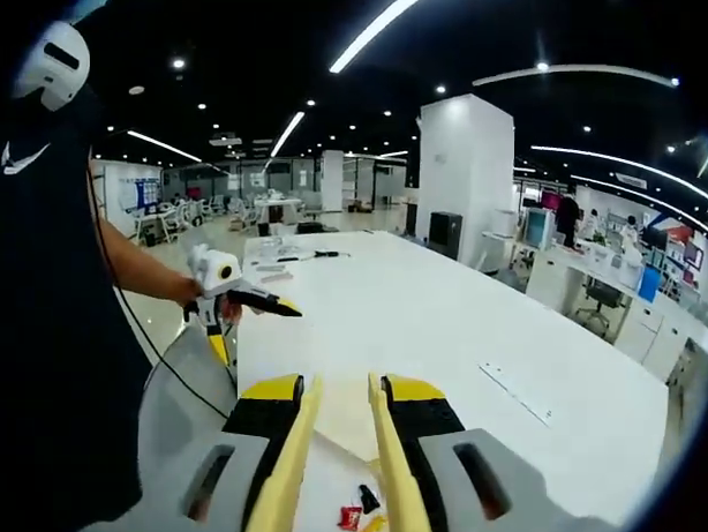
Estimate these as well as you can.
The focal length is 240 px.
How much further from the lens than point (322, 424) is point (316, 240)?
It's 1.347 m deeper.
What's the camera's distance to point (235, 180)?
5.649 m from the camera.
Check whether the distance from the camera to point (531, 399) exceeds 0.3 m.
Yes
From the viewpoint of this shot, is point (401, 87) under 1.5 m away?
No
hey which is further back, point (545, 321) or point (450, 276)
The more distant is point (450, 276).
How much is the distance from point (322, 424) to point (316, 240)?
Approximately 1.444 m.
